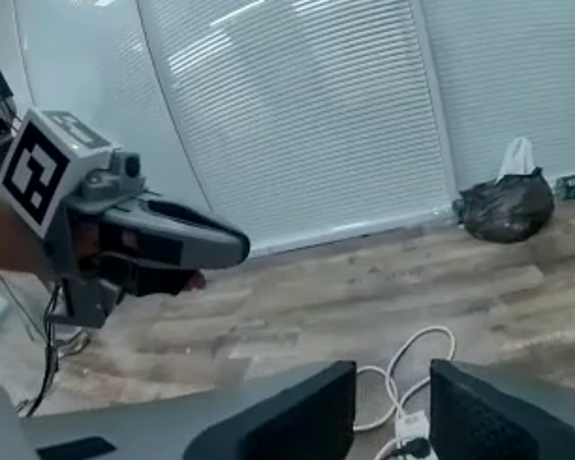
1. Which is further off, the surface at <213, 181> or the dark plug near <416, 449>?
The surface at <213, 181>.
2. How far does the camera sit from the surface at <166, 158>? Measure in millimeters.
1414 millimeters.
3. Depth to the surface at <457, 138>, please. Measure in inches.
36.1 inches.
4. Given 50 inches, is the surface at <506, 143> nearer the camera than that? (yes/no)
Yes.
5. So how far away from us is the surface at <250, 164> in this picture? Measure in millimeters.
1269 millimeters.
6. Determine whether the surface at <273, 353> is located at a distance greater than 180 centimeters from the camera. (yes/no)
No.
